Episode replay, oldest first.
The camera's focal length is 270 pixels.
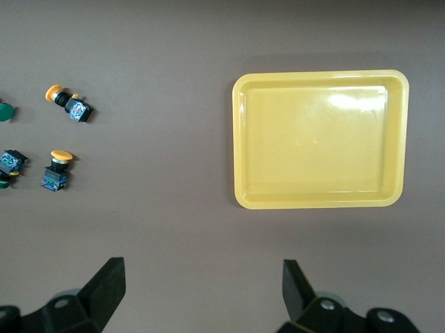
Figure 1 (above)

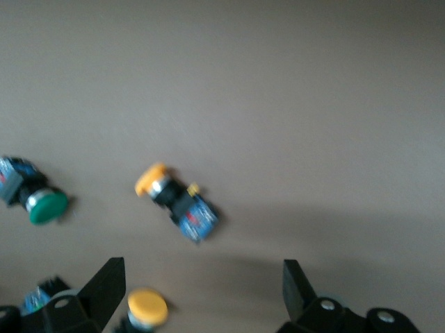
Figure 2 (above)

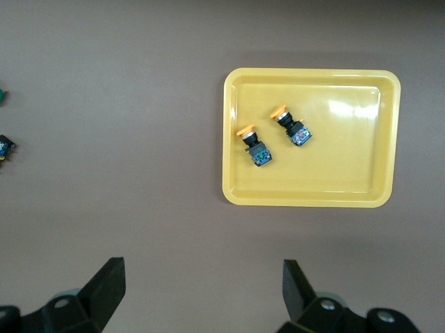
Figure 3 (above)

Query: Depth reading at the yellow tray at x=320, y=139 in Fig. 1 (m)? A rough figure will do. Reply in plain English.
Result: It's 0.55 m away.
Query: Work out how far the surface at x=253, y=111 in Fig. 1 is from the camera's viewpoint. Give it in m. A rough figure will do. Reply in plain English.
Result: 0.54 m.
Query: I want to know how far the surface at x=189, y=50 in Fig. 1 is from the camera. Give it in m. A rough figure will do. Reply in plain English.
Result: I'd say 0.53 m.
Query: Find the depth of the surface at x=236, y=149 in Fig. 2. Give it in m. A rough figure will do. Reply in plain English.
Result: I'd estimate 0.27 m.
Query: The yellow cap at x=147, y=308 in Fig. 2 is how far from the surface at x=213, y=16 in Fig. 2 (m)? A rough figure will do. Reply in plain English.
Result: Straight line: 0.30 m.
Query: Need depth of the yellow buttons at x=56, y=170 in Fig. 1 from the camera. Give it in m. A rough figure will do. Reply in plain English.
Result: The yellow buttons at x=56, y=170 in Fig. 1 sits about 0.54 m away.
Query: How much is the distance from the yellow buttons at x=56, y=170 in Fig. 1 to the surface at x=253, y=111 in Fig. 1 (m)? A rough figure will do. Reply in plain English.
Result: 0.42 m
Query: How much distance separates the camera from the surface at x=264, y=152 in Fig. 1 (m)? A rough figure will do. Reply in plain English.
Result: Looks like 0.55 m.
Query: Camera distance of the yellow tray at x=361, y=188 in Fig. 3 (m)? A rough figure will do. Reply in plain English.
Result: That's 0.56 m.
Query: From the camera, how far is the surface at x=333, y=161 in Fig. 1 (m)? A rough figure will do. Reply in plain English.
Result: Close to 0.55 m.
